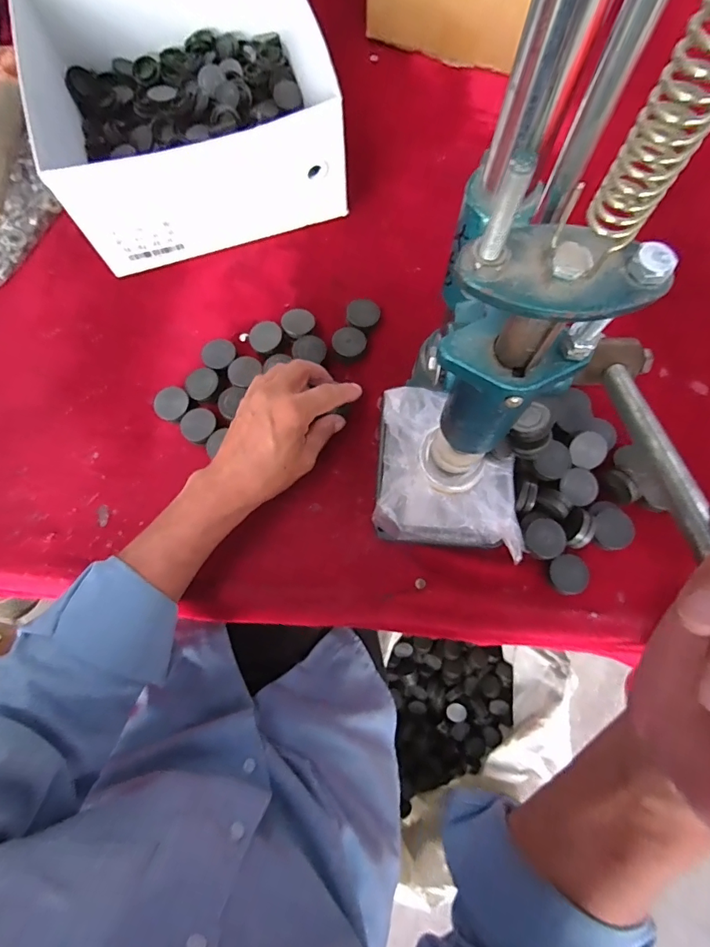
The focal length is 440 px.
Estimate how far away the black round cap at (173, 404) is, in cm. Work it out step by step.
Opposite edges: (152, 404), (189, 404)
Real span ≈ 3.6 cm
Span in the image = 189 − 152 = 37 px
Depth = focal length × real span ÷ span in the image = 440 × 3.6 ÷ 37 = 42.8 cm
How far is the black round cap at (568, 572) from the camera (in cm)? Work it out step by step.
Opposite edges: (568, 553), (568, 596)
Real span ≈ 3.6 cm
Span in the image = 596 − 553 = 43 px
Depth = focal length × real span ÷ span in the image = 440 × 3.6 ÷ 43 = 36.8 cm
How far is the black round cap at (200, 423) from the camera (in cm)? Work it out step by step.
Opposite edges: (198, 407), (198, 444)
Real span ≈ 3.5 cm
Span in the image = 444 − 407 = 37 px
Depth = focal length × real span ÷ span in the image = 440 × 3.5 ÷ 37 = 41.6 cm
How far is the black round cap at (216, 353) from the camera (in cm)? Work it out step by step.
Opposite edges: (200, 354), (236, 354)
Real span ≈ 3.6 cm
Span in the image = 236 − 200 = 36 px
Depth = focal length × real span ÷ span in the image = 440 × 3.6 ÷ 36 = 44.0 cm
